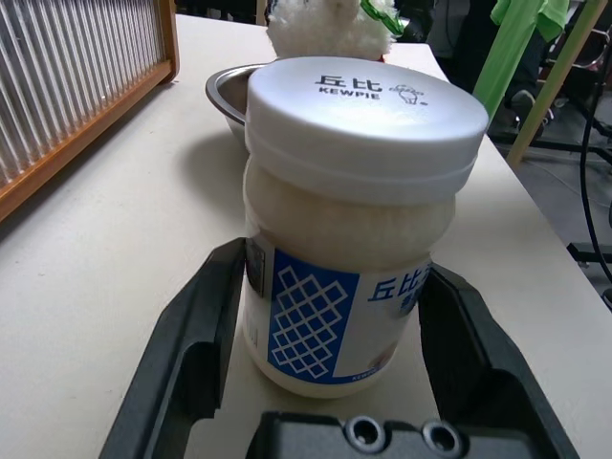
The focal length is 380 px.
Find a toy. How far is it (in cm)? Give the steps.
Position in the image: (326, 23)
Edge pixels: (268, 28), (390, 30)
Span in the image = sqrt((390 - 268)**2 + (30 - 28)**2) = 122 px
Real span ~ 7.1 cm
Depth = focal length * real span / span in the image = 380 * 7.1 / 122 = 22.1 cm
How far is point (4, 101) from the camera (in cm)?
17.4
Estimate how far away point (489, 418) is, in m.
0.075
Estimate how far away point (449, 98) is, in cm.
8.7
